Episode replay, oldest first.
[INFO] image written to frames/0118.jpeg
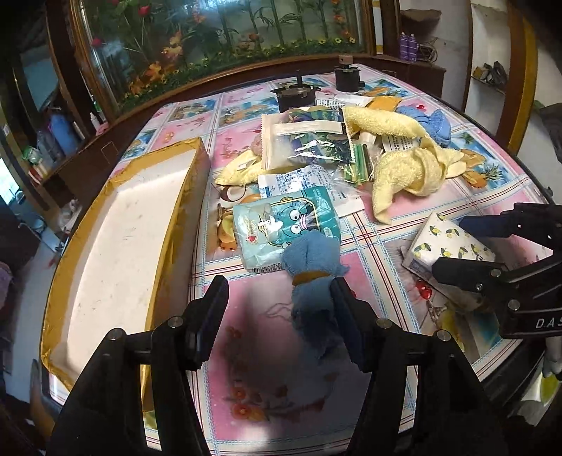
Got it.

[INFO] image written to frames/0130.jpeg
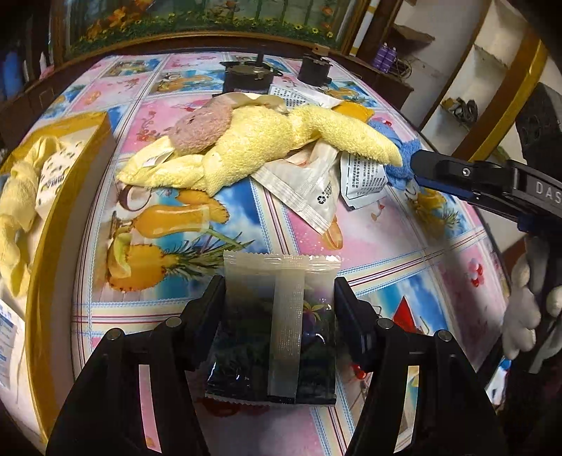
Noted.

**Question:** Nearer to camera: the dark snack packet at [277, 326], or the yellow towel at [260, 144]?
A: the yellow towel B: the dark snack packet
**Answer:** B

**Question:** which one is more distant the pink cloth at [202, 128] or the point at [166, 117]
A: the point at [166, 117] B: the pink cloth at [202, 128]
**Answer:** A

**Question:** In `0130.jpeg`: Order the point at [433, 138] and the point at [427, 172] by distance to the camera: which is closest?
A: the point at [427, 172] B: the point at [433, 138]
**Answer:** A

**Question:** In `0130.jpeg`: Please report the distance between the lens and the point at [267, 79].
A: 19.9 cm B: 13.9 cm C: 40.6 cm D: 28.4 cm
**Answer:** A

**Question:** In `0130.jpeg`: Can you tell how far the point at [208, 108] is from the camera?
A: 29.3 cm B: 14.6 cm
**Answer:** B

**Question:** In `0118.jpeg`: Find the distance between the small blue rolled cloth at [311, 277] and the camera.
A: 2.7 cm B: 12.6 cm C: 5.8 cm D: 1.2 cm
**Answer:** B

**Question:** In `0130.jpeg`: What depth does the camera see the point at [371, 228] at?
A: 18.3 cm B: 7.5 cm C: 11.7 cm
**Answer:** A

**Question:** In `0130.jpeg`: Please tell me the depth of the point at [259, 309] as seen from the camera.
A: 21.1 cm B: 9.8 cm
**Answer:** B

